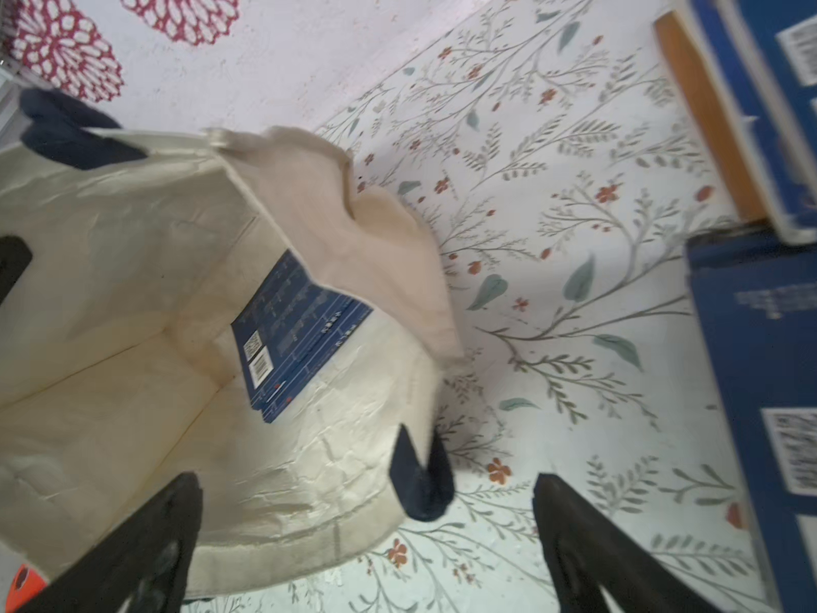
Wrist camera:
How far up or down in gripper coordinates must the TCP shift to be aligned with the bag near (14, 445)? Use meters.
0.101 metres down.
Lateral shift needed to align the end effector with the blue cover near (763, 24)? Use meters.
0.155 metres to the right.
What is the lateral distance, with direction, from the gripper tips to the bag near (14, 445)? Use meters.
0.246 metres to the left.
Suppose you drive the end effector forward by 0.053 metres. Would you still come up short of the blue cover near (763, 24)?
Yes.
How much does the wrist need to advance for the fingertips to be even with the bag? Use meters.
0.105 metres.
